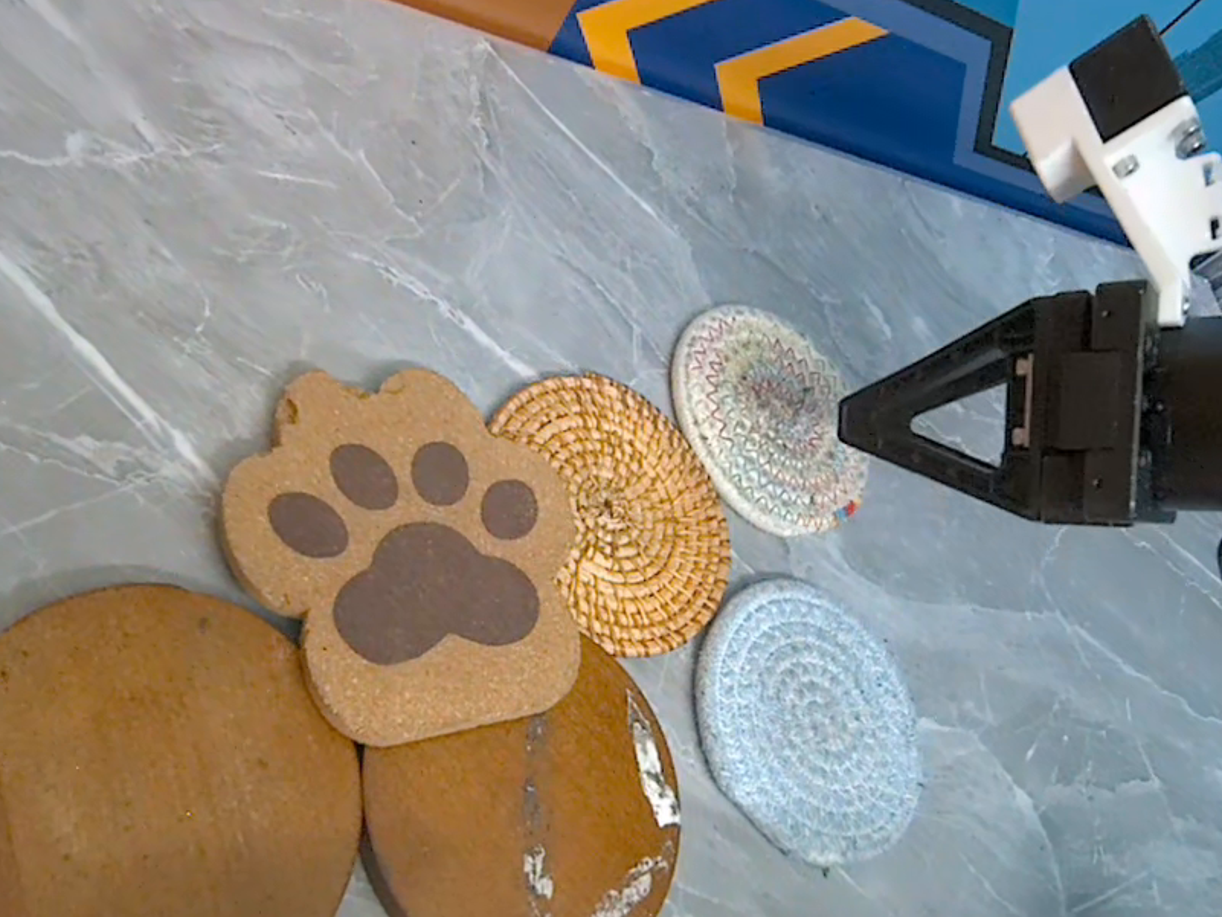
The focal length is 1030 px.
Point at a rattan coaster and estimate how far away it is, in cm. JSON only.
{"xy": [649, 562], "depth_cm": 38.6}
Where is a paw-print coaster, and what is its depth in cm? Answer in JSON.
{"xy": [394, 524], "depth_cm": 32.7}
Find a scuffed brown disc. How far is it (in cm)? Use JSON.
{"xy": [130, 810], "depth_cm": 26.3}
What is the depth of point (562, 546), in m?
0.354
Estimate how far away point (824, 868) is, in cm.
37.9
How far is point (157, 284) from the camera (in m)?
0.331
